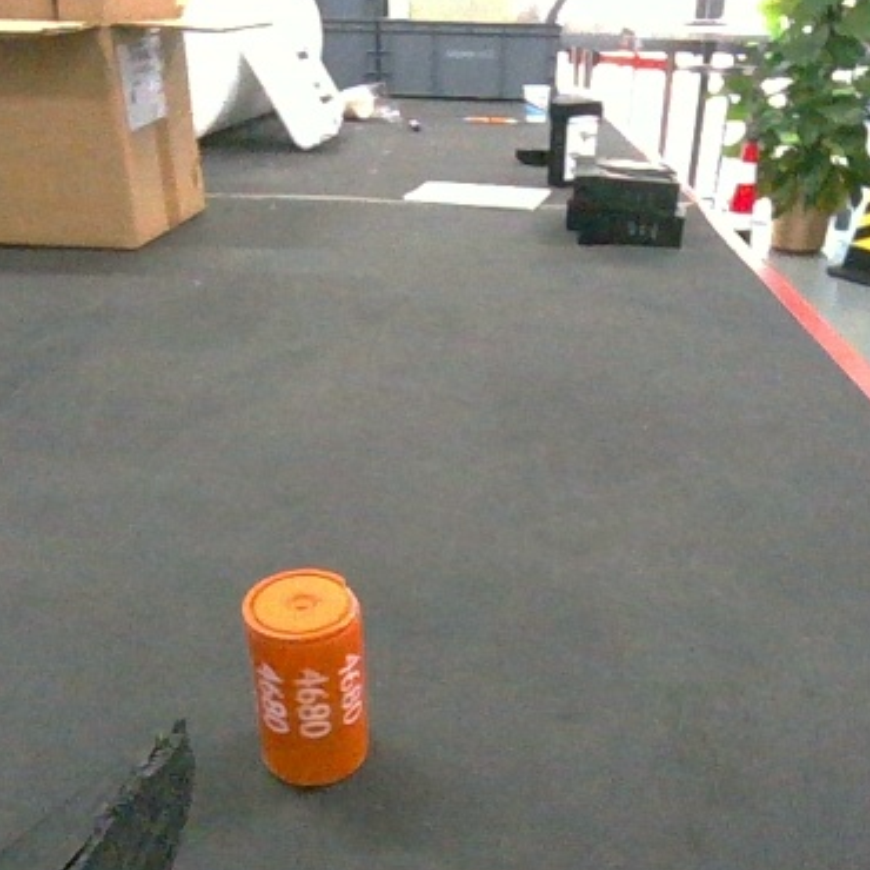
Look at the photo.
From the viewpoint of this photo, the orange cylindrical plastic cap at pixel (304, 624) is 35.6 centimetres away.
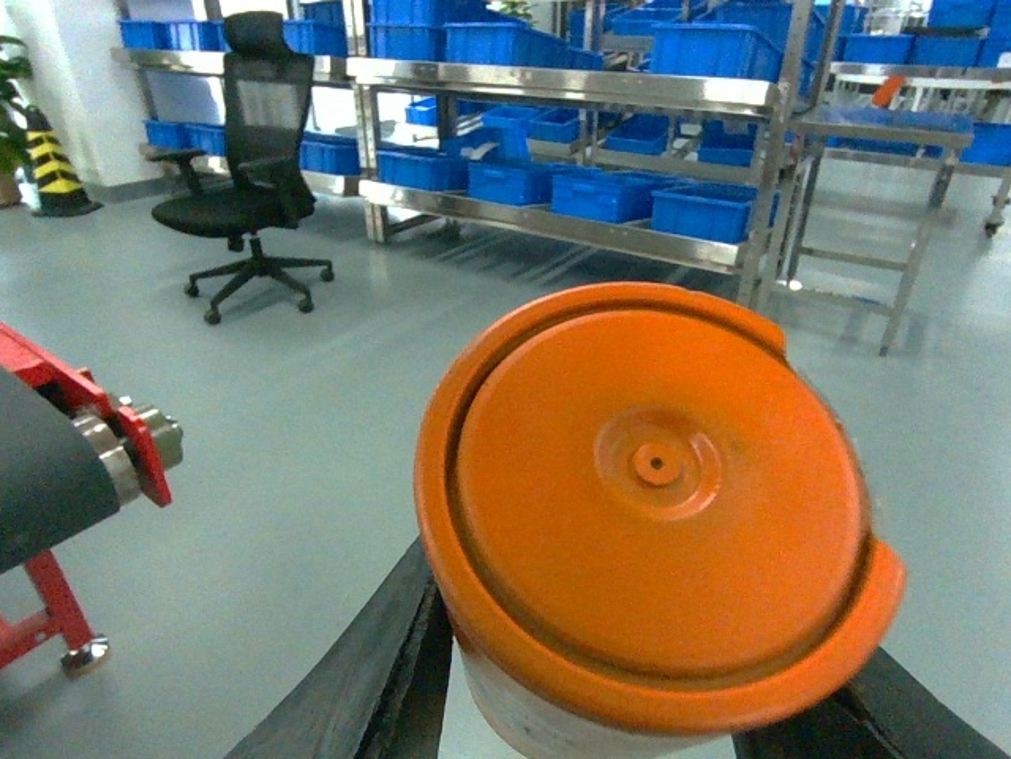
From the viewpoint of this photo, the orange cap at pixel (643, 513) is 6.4 centimetres away.
